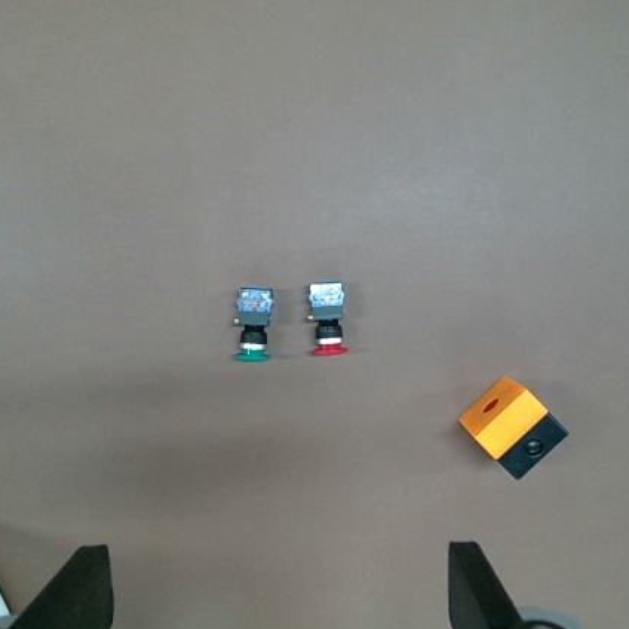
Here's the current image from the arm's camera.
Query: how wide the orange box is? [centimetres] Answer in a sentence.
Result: Edge to edge, the orange box spans 6.9 cm.
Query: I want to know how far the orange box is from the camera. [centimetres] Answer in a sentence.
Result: The distance between the lens and the orange box is 57.4 cm.
